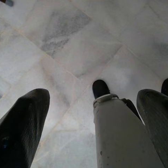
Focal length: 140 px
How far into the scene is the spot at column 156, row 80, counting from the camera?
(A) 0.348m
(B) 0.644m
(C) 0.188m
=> B
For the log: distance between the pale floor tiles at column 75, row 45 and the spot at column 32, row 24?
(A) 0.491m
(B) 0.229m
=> B
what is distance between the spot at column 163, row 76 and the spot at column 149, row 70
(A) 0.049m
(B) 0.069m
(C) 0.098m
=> B
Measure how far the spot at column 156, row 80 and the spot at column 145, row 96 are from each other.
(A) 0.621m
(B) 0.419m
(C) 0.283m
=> A
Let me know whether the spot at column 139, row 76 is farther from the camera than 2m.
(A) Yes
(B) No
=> B
